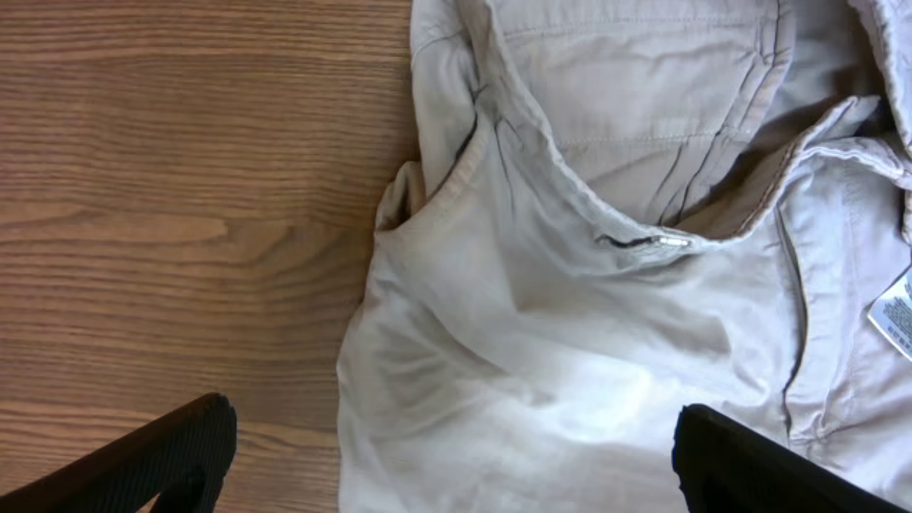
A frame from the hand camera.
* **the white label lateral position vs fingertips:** Right 23.1 centimetres
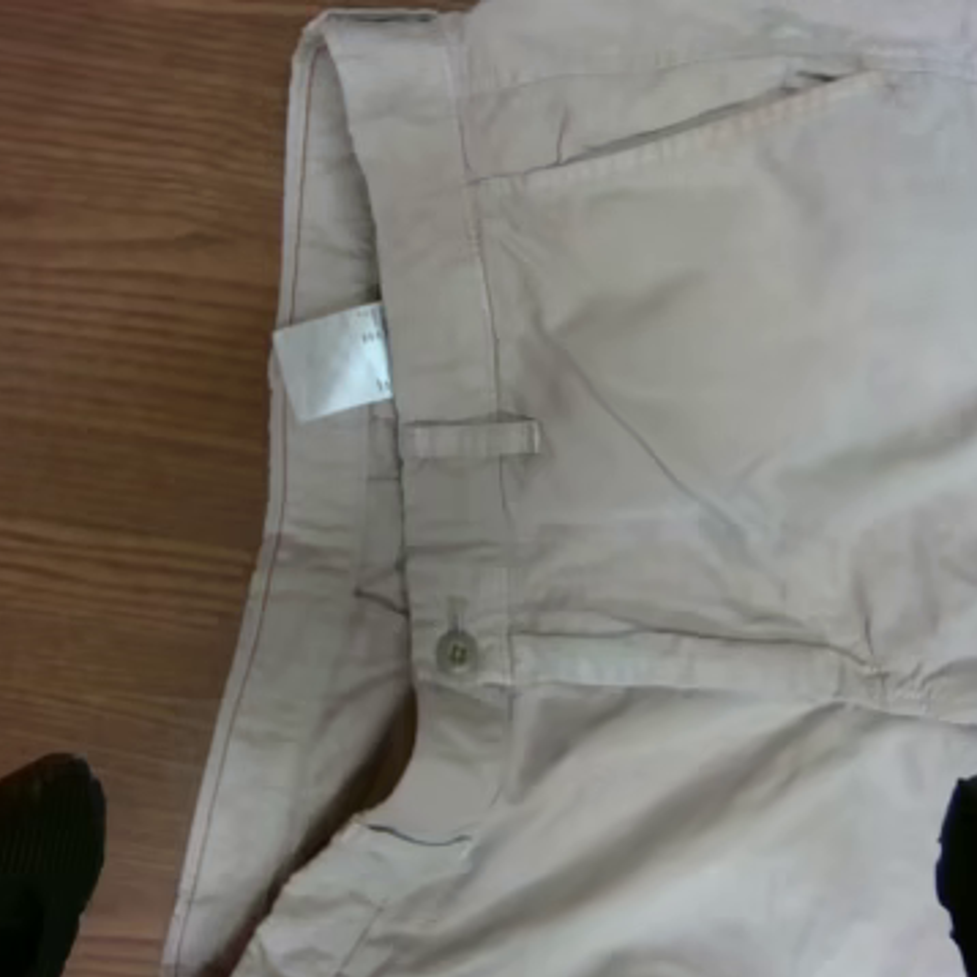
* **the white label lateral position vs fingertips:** Left 7.6 centimetres
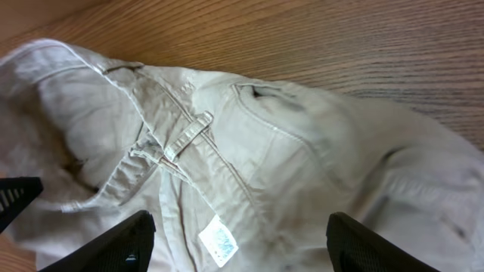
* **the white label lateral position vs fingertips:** Left 2.2 centimetres
